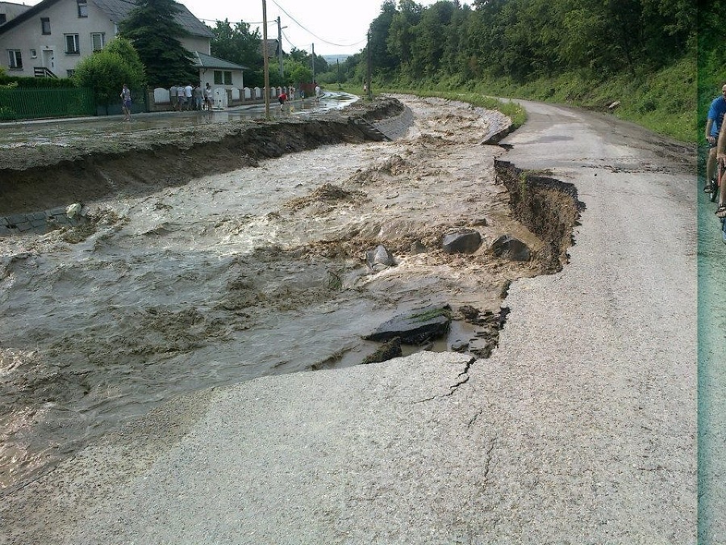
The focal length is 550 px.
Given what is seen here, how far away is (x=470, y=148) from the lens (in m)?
19.8

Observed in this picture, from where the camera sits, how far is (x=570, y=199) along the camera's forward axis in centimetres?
922

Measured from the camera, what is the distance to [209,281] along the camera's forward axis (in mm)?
8633

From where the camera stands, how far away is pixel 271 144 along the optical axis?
2077 centimetres

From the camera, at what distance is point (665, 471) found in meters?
3.06

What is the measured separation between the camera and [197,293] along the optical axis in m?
8.13

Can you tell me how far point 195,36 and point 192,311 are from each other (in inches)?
1857

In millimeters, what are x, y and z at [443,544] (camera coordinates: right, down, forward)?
(395, 1337, 2713)

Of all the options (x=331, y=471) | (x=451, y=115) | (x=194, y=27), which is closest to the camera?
(x=331, y=471)

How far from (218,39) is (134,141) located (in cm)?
4767

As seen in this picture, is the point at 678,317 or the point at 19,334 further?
the point at 19,334

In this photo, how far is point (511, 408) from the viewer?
12.2ft

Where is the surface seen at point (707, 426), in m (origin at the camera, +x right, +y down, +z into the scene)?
(2.13, 0.95, 3.41)

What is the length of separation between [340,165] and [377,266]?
11009mm

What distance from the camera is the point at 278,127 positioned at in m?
22.1

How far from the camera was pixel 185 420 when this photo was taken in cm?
424

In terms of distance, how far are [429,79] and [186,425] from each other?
261 feet

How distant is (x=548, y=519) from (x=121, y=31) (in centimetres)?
4012

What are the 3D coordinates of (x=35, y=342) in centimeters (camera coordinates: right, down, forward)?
(-390, 84, 658)

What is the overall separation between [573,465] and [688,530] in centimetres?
63

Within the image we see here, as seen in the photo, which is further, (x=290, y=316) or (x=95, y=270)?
(x=95, y=270)

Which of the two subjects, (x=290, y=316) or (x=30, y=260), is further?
(x=30, y=260)

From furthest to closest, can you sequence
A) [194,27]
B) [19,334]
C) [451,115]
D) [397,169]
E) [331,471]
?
1. [194,27]
2. [451,115]
3. [397,169]
4. [19,334]
5. [331,471]
